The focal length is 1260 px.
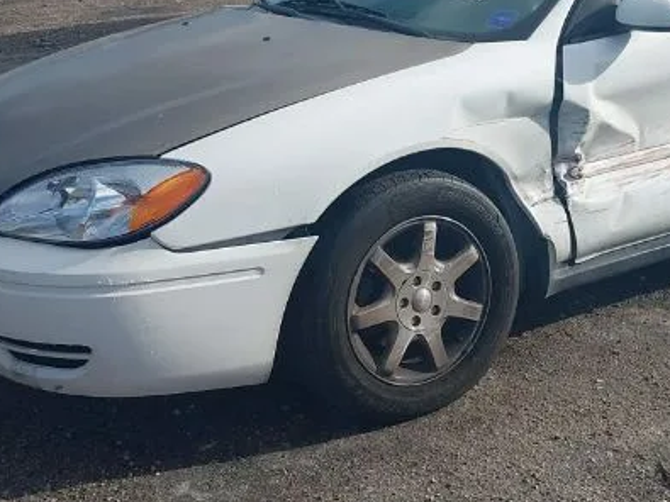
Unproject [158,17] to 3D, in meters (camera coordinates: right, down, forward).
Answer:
(-1.66, -2.21, 12.06)

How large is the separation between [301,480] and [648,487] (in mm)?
922

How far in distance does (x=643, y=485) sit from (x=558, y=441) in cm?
33

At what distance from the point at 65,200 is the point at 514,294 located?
133 cm

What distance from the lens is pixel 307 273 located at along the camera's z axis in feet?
11.3

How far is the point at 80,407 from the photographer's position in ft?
12.8

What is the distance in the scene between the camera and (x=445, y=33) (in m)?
3.93

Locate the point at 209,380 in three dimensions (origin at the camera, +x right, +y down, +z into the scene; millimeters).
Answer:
(-330, 343, 3432)

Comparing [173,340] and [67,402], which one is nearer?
[173,340]

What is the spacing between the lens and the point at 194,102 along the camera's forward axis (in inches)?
141

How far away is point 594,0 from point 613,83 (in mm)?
277

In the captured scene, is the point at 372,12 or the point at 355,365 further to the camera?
the point at 372,12

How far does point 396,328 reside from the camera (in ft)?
11.8

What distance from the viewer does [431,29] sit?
3.98 meters

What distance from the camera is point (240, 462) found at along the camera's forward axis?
11.7ft

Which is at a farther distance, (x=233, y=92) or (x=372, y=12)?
(x=372, y=12)

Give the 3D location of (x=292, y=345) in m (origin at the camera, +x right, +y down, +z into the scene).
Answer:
(-0.11, 0.26, 3.52)

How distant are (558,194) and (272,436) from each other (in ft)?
3.71

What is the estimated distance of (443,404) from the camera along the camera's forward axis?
3.75 meters

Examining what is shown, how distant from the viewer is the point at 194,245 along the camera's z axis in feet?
10.8

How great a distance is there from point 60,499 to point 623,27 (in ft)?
7.13
